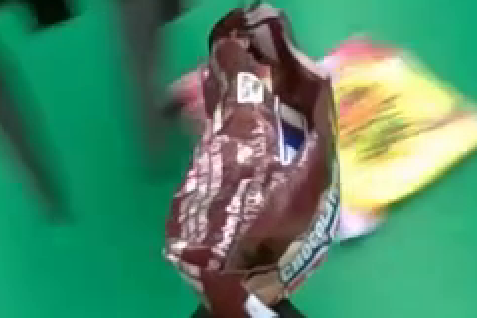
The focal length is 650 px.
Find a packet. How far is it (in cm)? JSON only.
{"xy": [253, 213], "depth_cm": 9.2}
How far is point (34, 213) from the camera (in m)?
0.30
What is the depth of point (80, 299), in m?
0.28
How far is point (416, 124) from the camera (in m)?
0.27
